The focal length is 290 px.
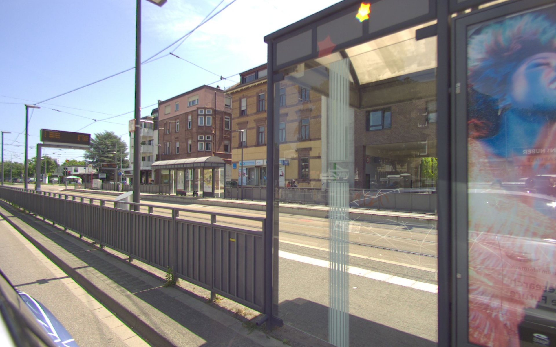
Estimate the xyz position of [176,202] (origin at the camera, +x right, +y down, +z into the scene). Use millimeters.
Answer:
(-7145, 2177, 21254)

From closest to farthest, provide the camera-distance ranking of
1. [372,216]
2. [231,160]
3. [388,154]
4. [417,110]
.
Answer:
[372,216] → [417,110] → [388,154] → [231,160]

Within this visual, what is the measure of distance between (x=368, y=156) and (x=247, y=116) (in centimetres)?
1525

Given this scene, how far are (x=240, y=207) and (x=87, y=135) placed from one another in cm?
811

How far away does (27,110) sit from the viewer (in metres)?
13.1

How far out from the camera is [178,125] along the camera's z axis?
149 ft

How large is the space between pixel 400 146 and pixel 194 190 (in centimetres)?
1767

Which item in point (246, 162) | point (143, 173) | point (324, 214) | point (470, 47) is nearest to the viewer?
point (470, 47)

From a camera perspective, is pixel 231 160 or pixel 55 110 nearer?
pixel 55 110

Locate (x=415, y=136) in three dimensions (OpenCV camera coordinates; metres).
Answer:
(10.45, -2.57, 21.25)

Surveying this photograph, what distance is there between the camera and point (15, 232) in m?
7.88

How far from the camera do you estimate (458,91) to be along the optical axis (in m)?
1.61

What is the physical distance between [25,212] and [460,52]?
15.4 meters

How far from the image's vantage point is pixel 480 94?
1.54 metres

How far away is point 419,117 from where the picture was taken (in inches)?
831

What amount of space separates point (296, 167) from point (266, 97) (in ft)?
87.1

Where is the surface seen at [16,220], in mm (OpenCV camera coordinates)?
(-8612, 1553, 9686)

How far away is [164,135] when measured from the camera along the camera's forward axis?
157 feet

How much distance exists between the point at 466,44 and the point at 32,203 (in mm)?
13746

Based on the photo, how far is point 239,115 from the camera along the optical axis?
115 feet

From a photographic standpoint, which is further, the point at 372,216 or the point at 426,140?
the point at 426,140

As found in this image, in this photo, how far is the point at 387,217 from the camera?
10778mm
